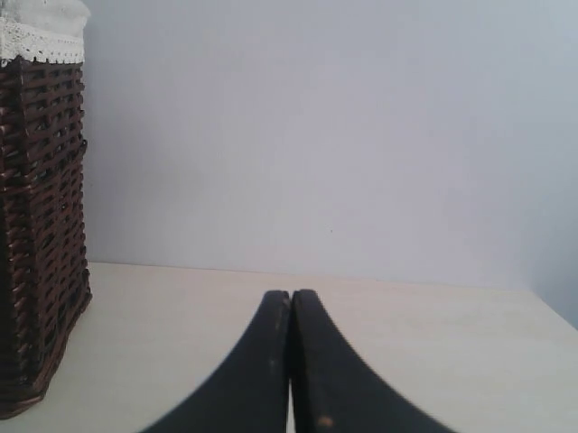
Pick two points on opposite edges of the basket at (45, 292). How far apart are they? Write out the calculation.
True size ~ 30.0 cm
Edges: (45, 63), (45, 391)
Apparent size = 391 - 63 = 328 px
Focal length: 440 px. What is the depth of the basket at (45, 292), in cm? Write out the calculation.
Distance from the camera = focal length * true size / apparent size = 440 * 30.0 / 328 = 40.2 cm
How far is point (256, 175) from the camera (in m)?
0.631
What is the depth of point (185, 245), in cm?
67.0
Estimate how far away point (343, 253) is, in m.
0.674
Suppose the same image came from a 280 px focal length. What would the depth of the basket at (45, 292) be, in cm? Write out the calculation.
Distance from the camera = focal length * true size / apparent size = 280 * 30.0 / 328 = 25.6 cm
